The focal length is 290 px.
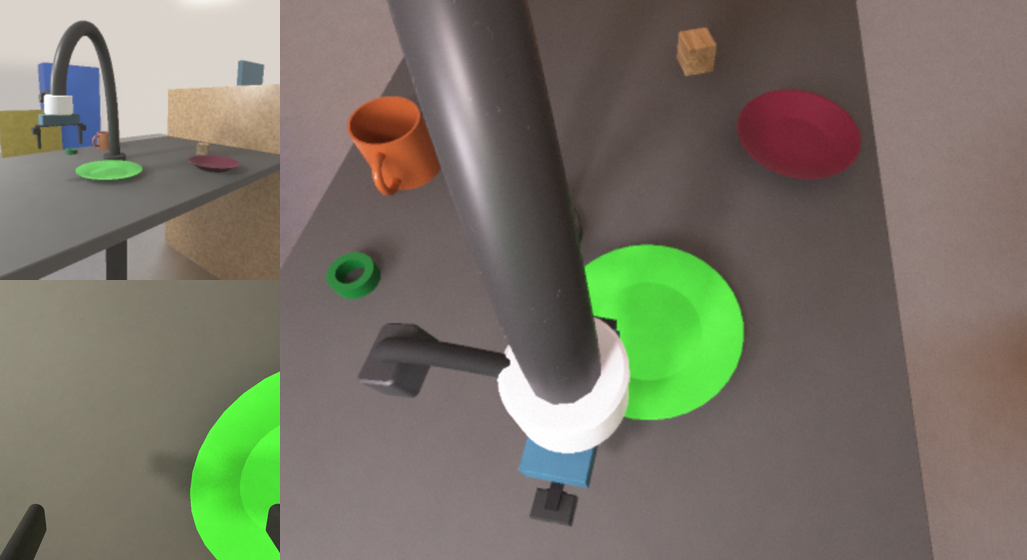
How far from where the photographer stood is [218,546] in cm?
25.1

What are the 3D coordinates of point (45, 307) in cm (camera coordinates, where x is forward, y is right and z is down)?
(20.7, -6.9, -8.2)

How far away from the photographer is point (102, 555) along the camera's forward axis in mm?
270

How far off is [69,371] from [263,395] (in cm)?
14.7

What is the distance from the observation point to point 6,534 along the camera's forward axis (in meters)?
0.26

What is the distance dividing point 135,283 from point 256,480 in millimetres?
184

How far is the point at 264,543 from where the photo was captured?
10.22 inches

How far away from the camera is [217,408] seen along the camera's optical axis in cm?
23.1

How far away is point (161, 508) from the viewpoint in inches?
10.10

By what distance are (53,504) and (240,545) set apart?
0.552 feet

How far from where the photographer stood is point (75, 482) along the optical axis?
0.813 ft

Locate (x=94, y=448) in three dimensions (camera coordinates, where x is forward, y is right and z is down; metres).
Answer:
(0.239, -0.038, 0.024)

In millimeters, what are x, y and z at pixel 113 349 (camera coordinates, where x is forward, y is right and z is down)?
(217, -20, -53)

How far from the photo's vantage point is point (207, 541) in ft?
0.81

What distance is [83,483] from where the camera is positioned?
248 millimetres

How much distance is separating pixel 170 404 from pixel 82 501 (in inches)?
4.54
